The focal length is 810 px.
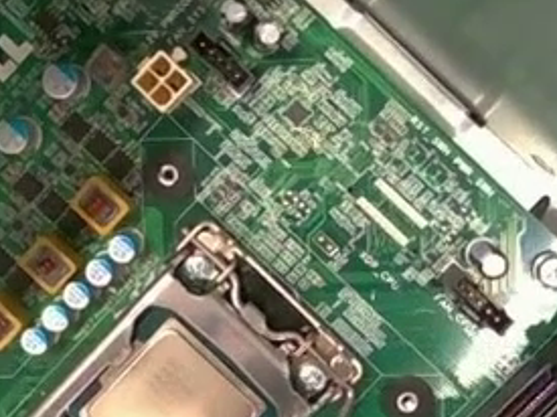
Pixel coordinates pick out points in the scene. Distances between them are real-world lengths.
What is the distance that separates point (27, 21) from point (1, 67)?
0.041 ft

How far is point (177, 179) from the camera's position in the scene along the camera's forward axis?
0.183 m

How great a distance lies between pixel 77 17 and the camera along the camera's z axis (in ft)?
0.590

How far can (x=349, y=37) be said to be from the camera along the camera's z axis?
0.613ft

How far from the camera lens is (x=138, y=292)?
184mm

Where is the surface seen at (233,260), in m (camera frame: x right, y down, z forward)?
(-0.010, 0.012, 0.183)

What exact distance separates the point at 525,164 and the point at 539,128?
1.53 inches

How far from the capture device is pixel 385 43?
7.36 inches

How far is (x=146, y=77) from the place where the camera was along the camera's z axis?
0.565 feet

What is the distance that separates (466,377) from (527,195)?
4.5cm

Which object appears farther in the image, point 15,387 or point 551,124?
point 15,387

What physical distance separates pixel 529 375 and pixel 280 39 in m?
0.094

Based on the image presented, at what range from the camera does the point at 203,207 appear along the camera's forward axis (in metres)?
0.184

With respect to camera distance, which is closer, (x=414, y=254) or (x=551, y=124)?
(x=551, y=124)

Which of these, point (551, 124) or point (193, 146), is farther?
point (193, 146)

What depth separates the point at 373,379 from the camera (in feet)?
0.618

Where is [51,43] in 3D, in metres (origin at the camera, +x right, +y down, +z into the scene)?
(-0.052, -0.038, 0.180)

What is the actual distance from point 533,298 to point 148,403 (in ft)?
0.296

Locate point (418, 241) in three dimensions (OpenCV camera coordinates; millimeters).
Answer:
(31, 7, 185)

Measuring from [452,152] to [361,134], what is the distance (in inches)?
0.82

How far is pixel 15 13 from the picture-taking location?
0.590ft
